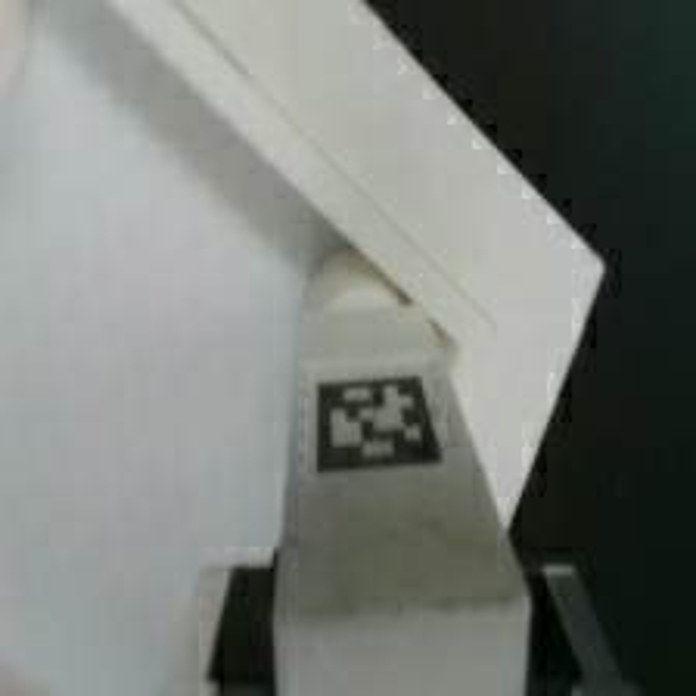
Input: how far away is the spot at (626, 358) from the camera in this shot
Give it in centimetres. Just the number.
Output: 16.0
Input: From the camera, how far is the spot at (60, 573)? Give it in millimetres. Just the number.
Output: 156
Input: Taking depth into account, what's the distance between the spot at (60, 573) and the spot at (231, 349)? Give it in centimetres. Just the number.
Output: 6.9
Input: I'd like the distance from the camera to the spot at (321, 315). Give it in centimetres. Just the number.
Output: 10.9
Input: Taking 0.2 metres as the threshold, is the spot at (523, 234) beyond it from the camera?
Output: No
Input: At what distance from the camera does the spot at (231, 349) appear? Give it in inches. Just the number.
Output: 5.8
